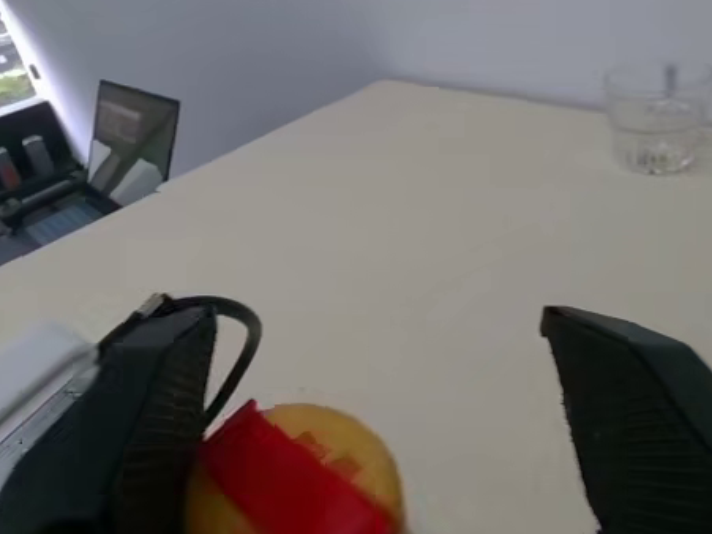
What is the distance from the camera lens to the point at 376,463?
0.09m

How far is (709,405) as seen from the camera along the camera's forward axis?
2.76 inches

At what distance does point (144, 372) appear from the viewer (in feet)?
0.24

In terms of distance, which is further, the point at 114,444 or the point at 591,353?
the point at 591,353

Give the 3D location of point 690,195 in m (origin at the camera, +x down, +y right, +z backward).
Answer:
(-0.057, 0.264, -0.504)

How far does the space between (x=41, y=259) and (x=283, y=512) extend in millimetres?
671

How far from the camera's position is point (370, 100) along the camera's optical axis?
86.6 cm

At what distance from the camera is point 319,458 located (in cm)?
8.5

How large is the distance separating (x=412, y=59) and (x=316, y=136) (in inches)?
7.19

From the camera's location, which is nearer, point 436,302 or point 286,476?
point 286,476

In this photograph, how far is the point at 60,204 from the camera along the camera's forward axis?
106.6 cm

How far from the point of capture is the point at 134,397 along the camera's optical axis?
6.9 centimetres

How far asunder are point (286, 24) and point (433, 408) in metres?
0.82

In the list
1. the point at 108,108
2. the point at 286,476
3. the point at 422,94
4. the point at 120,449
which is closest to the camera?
the point at 120,449

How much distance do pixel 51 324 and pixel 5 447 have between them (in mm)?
31

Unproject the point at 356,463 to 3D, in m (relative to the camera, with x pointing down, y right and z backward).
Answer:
(0.027, 0.000, -0.085)

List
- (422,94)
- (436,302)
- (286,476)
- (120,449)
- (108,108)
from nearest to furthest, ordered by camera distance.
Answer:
(120,449)
(286,476)
(436,302)
(422,94)
(108,108)

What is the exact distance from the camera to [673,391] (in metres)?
0.07

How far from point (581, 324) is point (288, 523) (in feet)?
0.17

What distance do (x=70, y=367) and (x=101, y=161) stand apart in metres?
1.03

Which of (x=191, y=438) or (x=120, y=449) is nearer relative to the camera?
(x=120, y=449)

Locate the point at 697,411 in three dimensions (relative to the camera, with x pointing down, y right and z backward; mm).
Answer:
(16, 37, -69)

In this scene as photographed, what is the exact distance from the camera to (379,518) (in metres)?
0.08
